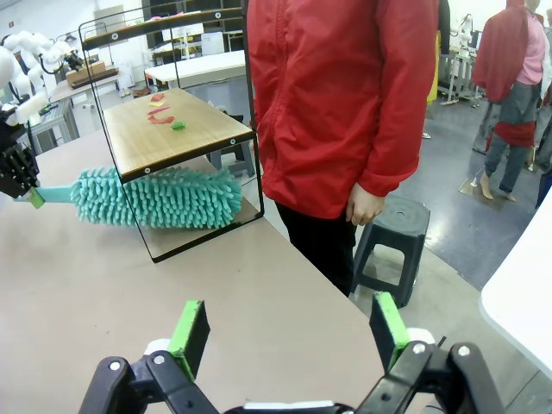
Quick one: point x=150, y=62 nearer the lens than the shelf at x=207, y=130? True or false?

false

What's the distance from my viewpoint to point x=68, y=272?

about 45.3 centimeters

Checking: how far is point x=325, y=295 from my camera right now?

about 40.9 centimeters

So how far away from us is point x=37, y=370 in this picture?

about 30.0 centimeters

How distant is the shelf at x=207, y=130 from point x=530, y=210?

about 245.6 centimeters

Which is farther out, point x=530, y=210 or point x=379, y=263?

point x=530, y=210

